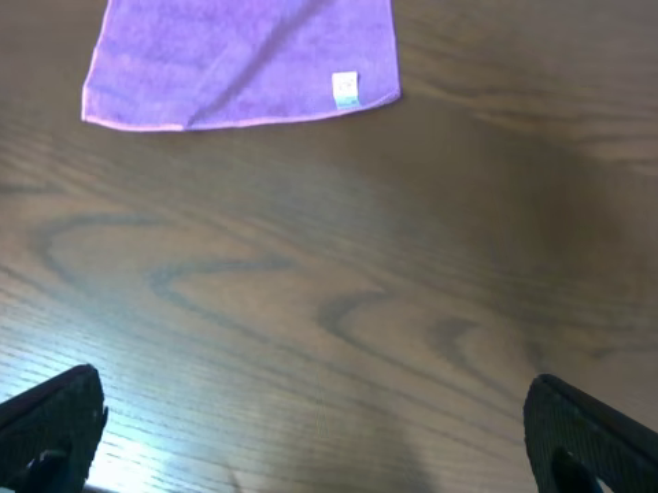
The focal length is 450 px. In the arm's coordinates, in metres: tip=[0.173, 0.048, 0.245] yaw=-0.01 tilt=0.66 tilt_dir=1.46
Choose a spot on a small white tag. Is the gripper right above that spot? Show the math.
Small white tag: pixel (344, 77)
Spot straight below the gripper: (286, 365)
Offset right in the image: about 0.047 m
Offset up in the image: about 0.246 m
Image right, in the arm's axes = (cos(yaw), sin(yaw)) = (cos(-0.01), sin(-0.01)) = (1.000, -0.010)
Image up, in the arm's axes = (-sin(yaw), cos(yaw)) = (0.010, 1.000)
Move = offset right * image right + offset up * image up = 0.047 * (1.000, -0.010) + 0.246 * (0.010, 1.000) = (0.049, 0.246) m
New position = tip + move = (0.173, 0.048) + (0.049, 0.246) = (0.222, 0.294) m
Length of the move = sqrt(0.049^2 + 0.246^2) = 0.251 m
Lined up (within 0.02 m)? 0.251 >= 0.02, so no
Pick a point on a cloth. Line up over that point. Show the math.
Cloth: pixel (207, 63)
Spot straight below the gripper: (286, 365)
Offset right in the image: about -0.074 m
Offset up in the image: about 0.252 m
Image right, in the arm's axes = (cos(yaw), sin(yaw)) = (cos(-0.01), sin(-0.01)) = (1.000, -0.010)
Image up, in the arm's axes = (-sin(yaw), cos(yaw)) = (0.010, 1.000)
Move = offset right * image right + offset up * image up = -0.074 * (1.000, -0.010) + 0.252 * (0.010, 1.000) = (-0.071, 0.253) m
New position = tip + move = (0.173, 0.048) + (-0.071, 0.253) = (0.102, 0.301) m
Length of the move = sqrt((-0.071)^2 + 0.253^2) = 0.263 m
Lined up to begin with (within 0.02 m)? 0.263 >= 0.02, so no
